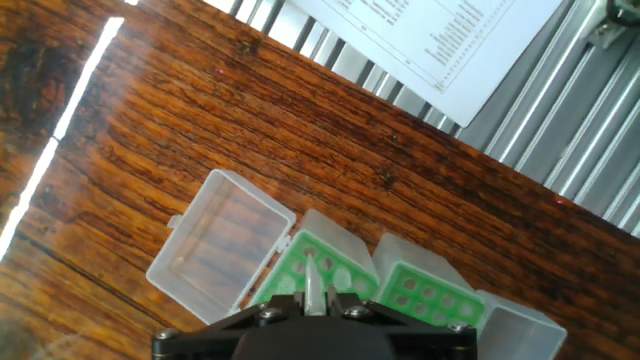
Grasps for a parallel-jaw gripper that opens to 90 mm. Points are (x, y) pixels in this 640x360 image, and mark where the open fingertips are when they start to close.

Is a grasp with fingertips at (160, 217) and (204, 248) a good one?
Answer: Yes

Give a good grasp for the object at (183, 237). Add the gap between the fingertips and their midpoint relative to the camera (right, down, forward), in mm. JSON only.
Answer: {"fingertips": [[179, 209], [206, 226]], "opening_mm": 32, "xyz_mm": [-130, 42, 452]}

